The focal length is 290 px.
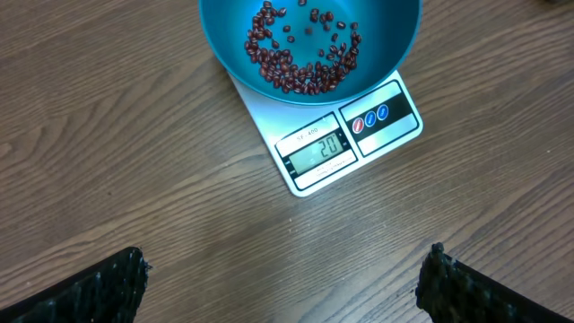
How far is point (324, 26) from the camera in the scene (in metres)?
0.279

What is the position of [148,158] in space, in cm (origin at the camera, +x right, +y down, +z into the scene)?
(-14.8, -0.4, 30.6)

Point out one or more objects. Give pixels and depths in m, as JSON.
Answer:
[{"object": "bowl", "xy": [224, 36], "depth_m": 0.248}, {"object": "scale", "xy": [308, 183], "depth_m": 0.290}]

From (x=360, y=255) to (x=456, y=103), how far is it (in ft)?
0.636

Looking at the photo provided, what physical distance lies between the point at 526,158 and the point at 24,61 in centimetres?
55.5

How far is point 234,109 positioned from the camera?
0.312 metres

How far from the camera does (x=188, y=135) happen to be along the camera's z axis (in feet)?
1.013

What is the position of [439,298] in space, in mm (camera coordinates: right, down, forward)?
(46, 41, 88)

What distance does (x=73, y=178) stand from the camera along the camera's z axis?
30.4 centimetres

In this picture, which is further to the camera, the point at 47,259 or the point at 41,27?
the point at 41,27

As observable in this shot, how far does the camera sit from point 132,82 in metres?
0.314

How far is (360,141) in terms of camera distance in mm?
293

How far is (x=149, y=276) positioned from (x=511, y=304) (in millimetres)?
313

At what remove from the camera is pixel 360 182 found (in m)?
0.306

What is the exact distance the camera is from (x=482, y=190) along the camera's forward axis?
0.307 meters

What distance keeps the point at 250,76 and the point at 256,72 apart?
0.43 inches
